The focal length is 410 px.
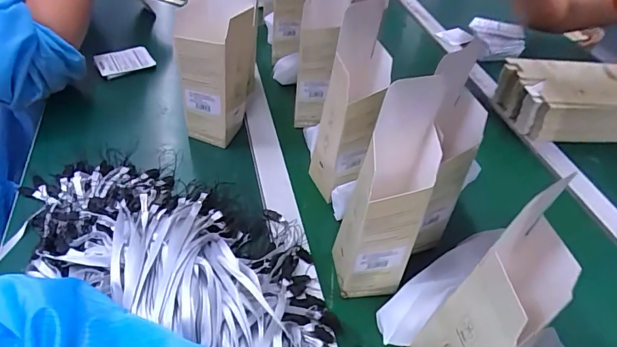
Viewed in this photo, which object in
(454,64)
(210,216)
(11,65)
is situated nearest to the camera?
(454,64)

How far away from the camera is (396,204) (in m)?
0.357

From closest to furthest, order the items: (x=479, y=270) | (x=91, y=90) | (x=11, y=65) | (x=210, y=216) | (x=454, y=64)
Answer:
(x=479, y=270), (x=454, y=64), (x=210, y=216), (x=11, y=65), (x=91, y=90)

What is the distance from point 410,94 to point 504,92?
0.507 metres

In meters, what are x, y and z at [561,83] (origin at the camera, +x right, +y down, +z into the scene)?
(0.437, -0.157, 0.760)

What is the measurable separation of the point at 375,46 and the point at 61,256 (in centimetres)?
41.8

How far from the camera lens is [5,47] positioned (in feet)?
1.641

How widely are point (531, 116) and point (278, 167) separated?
435 mm

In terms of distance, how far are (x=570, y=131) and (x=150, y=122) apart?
0.703m

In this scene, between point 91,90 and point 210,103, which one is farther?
point 91,90

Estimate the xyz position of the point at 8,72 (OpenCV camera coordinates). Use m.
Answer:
(-0.399, -0.134, 0.520)

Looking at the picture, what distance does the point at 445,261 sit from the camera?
452mm

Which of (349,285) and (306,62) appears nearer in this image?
(349,285)

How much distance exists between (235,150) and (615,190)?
608 mm

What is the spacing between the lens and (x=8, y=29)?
19.31 inches

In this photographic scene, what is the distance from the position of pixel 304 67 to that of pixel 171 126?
0.710ft

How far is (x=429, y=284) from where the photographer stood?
42.7 centimetres

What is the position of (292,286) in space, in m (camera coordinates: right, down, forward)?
(-0.018, 0.119, 0.436)

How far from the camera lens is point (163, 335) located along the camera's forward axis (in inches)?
11.69

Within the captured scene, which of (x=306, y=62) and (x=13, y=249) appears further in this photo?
(x=306, y=62)

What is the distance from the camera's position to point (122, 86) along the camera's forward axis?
2.277 feet

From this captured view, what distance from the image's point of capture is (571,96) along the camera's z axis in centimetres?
73.0

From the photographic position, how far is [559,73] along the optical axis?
2.556 ft
